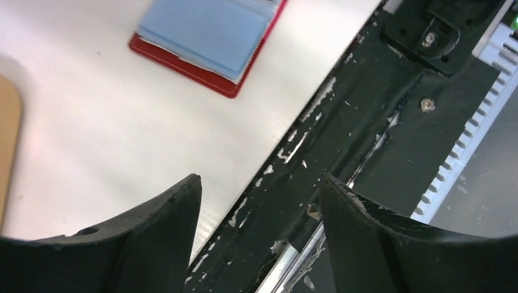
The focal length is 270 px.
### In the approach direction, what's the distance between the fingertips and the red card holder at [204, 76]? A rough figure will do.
approx. 11 centimetres

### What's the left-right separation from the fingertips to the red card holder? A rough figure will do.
5 centimetres to the left

